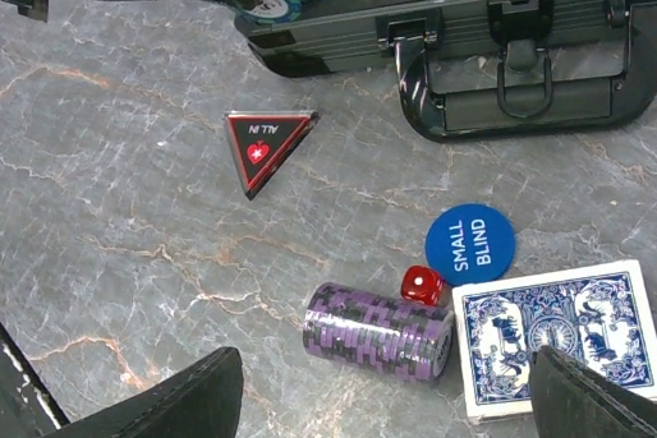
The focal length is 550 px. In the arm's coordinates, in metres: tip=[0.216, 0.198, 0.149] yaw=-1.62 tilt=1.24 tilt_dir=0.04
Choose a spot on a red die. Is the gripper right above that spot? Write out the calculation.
Red die: pixel (422, 282)
Spot straight below the gripper: (451, 418)
Offset right in the image ≈ -0.010 m
Offset up in the image ≈ 0.067 m
Image right, in the arm's axes = (cos(yaw), sin(yaw)) = (cos(-1.62), sin(-1.62)) = (-0.049, -0.999)
Image up, in the arm's axes = (-sin(yaw), cos(yaw)) = (0.999, -0.049)
Move = offset right · image right + offset up · image up = -0.010 · (-0.049, -0.999) + 0.067 · (0.999, -0.049) = (0.067, 0.007) m
Target = tip + move = (0.216, 0.198) + (0.067, 0.007) = (0.283, 0.205) m
Distance to move = √(0.067² + 0.007²) = 0.067 m
Lined up (within 0.02 m)? 0.067 ≥ 0.02, so no
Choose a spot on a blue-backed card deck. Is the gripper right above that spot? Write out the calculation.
Blue-backed card deck: pixel (575, 310)
Spot straight below the gripper: (451, 418)
Offset right in the image ≈ 0.063 m
Offset up in the image ≈ 0.046 m
Image right, in the arm's axes = (cos(yaw), sin(yaw)) = (cos(-1.62), sin(-1.62)) = (-0.049, -0.999)
Image up, in the arm's axes = (-sin(yaw), cos(yaw)) = (0.999, -0.049)
Move = offset right · image right + offset up · image up = 0.063 · (-0.049, -0.999) + 0.046 · (0.999, -0.049) = (0.043, -0.065) m
Target = tip + move = (0.216, 0.198) + (0.043, -0.065) = (0.259, 0.133) m
Distance to move = √(0.043² + (-0.065)²) = 0.078 m
Lined up (within 0.02 m)? 0.078 ≥ 0.02, so no
